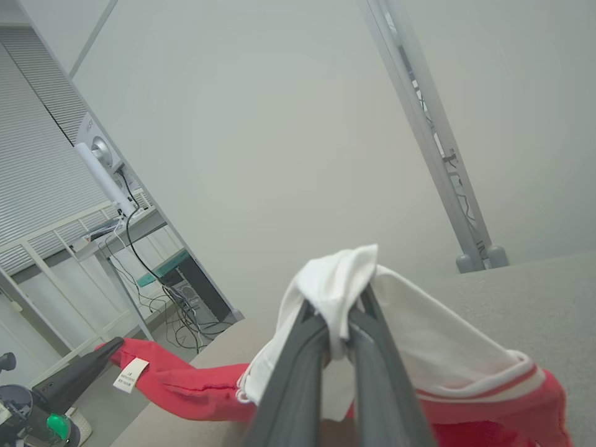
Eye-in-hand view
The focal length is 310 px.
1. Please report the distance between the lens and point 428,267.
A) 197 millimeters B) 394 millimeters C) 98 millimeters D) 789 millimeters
D
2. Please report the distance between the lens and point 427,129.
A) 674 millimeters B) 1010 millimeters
A
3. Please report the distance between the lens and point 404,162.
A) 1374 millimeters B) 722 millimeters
B
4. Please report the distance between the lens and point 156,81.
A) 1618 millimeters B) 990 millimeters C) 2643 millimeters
B
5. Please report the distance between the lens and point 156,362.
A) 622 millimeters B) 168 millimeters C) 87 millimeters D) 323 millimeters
D
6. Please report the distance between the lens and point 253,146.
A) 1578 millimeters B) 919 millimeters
B
